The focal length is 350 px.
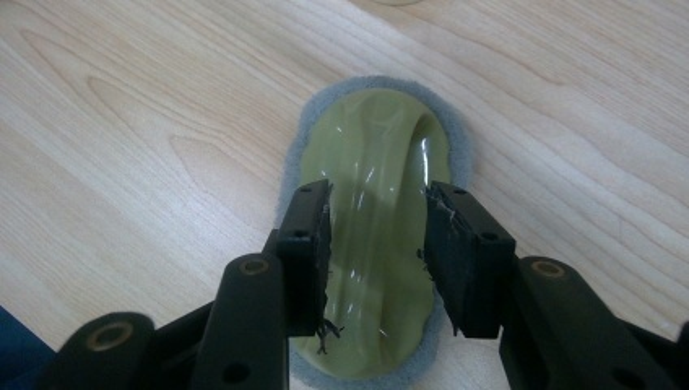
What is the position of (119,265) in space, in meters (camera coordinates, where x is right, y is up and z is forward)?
(-0.116, -0.036, 0.181)

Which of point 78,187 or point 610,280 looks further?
point 78,187

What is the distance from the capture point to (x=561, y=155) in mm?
164

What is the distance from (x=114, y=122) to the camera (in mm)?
186

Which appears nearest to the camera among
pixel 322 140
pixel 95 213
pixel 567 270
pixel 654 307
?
pixel 567 270

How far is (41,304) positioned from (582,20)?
12.10 inches

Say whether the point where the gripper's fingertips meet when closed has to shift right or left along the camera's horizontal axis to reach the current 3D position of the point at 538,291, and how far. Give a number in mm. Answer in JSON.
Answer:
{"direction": "right", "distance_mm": 27}

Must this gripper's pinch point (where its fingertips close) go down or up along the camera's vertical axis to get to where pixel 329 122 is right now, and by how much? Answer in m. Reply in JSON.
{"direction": "up", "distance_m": 0.035}

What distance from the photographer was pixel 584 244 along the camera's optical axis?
0.530 feet

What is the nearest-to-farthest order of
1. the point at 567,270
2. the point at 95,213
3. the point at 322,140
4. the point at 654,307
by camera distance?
the point at 567,270 → the point at 322,140 → the point at 654,307 → the point at 95,213

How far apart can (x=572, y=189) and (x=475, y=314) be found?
12.0cm

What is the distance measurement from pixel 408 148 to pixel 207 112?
11.6 centimetres

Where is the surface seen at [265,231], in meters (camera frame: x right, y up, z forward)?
(-0.038, -0.018, 0.175)

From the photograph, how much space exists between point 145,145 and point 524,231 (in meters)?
0.194

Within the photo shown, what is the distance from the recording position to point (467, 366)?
6.42 inches

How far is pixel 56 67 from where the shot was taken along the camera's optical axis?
0.191m

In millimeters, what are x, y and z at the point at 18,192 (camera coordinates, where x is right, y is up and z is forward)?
(-175, 2, 189)

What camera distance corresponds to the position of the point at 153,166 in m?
0.182

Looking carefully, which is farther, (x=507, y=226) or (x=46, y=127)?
(x=46, y=127)

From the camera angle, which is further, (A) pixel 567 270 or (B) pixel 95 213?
(B) pixel 95 213

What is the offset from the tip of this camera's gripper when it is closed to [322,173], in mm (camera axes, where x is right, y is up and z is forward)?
(-16, 17, 16)

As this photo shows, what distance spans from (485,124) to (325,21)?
0.094 m

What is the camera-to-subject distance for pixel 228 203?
177 millimetres

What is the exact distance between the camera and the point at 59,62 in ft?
0.625

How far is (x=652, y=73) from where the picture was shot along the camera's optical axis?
0.532ft

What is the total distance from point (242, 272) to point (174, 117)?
0.465ft

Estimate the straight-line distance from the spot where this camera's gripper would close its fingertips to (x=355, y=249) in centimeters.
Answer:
1.0
